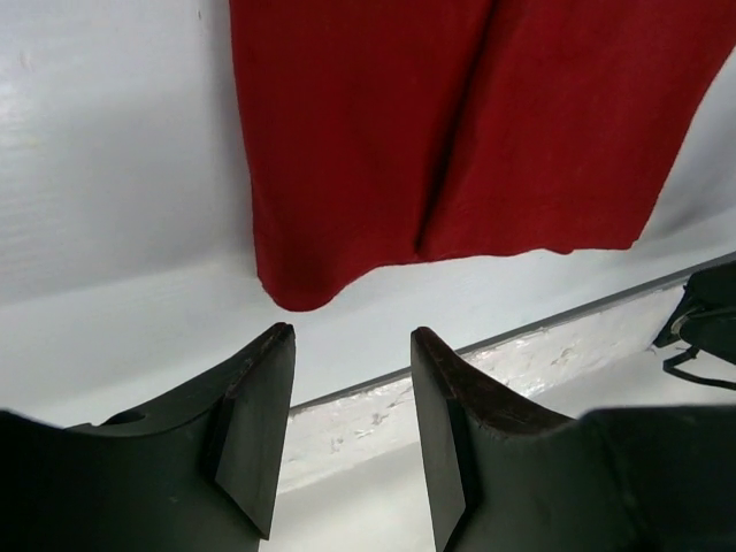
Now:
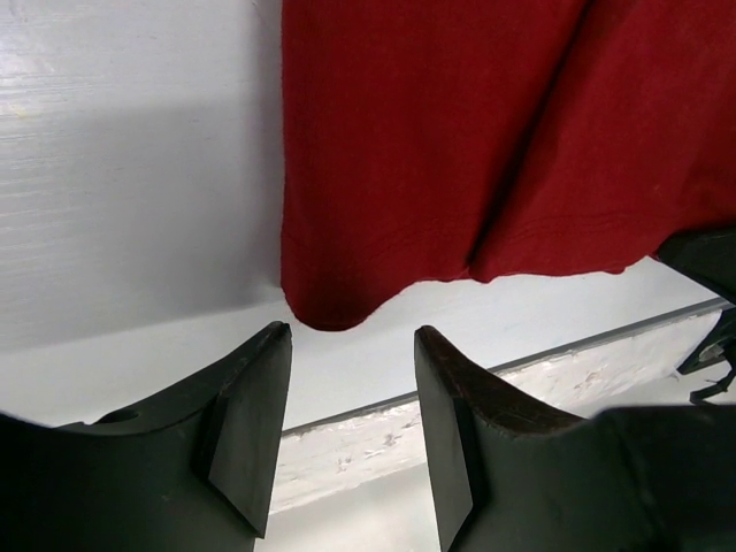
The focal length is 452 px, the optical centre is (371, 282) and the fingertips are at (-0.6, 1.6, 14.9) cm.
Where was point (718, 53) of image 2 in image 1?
[618, 51]
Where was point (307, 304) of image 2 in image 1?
[281, 290]
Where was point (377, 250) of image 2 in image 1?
[336, 238]
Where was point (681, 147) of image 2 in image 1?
[601, 134]
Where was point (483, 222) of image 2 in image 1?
[425, 210]
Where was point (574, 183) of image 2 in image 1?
[499, 168]
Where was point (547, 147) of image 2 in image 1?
[469, 138]
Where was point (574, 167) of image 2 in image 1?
[496, 153]
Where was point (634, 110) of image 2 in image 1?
[548, 103]
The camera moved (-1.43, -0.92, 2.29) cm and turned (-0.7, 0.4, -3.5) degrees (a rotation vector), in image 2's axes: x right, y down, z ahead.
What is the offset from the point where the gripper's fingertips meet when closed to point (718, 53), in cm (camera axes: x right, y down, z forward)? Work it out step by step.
Same point in image 1: (618, 51)
Lens distortion: small
Without the rotation = (618, 51) rotated by (0.7, -0.4, 3.5) degrees = (629, 60)
Disparity in x = 629 - 718 = -89 px
Pixels from centre = 629 - 371 = 258 px
Depth = (focal length * move right - pixels from centre * move ahead) / disparity = (452 * (-1.43) - 258 * 2.29) / (-89) = (-646.36 - 590.82) / (-89) = -1237.18 / (-89) = 13.9 cm
Right of the camera = (x - centre x) * depth / focal length = (718 - 371) * 13.9 / 452 = 10.7 cm
Down from the camera = (y - centre y) * depth / focal length = (53 - 282) * 13.9 / 452 = -7.0 cm
From the fingertips = (right, down, depth) - fingertips = (10.7, -7.0, 13.9) - (-0.6, 1.6, 14.9) = (11.3, -8.6, -1.0) cm
Between the fingers? no
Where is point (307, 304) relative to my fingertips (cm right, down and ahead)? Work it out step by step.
Same point in image 1: (281, 290)
Lens distortion: small
Without the rotation = (281, 290) rotated by (0.7, -0.4, 3.5) degrees = (278, 279)
Disparity in x = 278 - 307 = -29 px
Pixels from centre = 278 - 371 = -93 px
Depth = (focal length * move right - pixels from centre * move ahead) / disparity = (452 * (-1.43) - (-93) * 2.29) / (-29) = (-646.36 - (-212.97)) / (-29) = -433.39 / (-29) = 14.9 cm
Right of the camera = (x - centre x) * depth / focal length = (307 - 371) * 14.9 / 452 = -2.1 cm
Down from the camera = (y - centre y) * depth / focal length = (304 - 282) * 14.9 / 452 = 0.7 cm
From the fingertips = (right, down, depth) - fingertips = (-2.1, 0.7, 14.9) - (-0.6, 1.6, 14.9) = (-1.5, -0.9, 0.0) cm
Between the fingers? maybe
